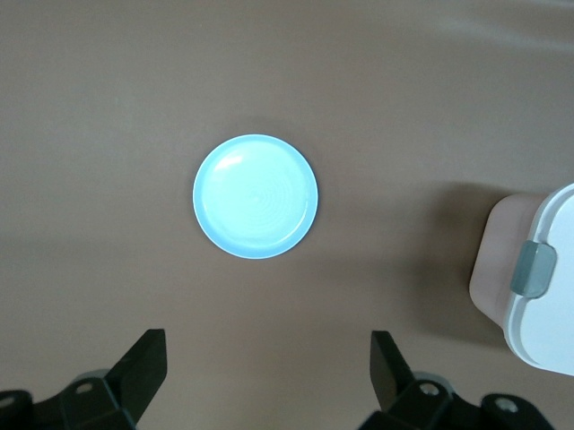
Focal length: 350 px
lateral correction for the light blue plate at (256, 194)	left
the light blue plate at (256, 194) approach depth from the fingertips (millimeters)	375
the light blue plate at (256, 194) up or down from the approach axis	up
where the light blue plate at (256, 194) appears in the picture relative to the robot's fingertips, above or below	above
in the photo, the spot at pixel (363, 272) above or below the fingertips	above
